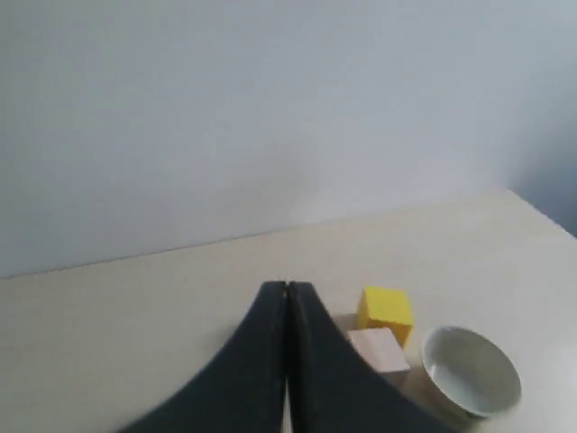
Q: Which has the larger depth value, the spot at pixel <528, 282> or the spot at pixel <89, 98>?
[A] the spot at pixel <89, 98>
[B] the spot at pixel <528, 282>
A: B
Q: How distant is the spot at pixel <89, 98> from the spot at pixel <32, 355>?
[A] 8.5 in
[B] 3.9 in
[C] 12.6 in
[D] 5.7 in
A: C
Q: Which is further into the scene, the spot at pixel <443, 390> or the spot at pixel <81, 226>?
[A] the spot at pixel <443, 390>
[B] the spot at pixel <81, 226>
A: B
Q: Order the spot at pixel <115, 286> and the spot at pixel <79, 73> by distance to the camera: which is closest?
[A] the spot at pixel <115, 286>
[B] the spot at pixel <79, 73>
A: B
